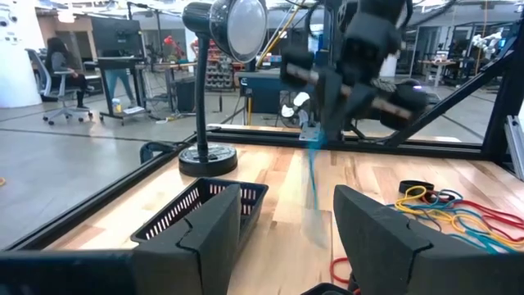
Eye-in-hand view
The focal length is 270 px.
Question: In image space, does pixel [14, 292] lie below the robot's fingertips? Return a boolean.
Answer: True.

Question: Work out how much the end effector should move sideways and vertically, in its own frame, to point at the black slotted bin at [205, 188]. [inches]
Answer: It's 4.0 inches left and 5.4 inches down.

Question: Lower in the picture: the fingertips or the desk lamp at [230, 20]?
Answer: The fingertips are lower in the picture.

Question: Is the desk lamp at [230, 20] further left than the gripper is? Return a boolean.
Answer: true

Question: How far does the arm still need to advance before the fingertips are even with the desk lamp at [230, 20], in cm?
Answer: Looks like 37.3 centimetres.

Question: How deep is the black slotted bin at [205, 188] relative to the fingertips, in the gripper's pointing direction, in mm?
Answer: About 262 millimetres.

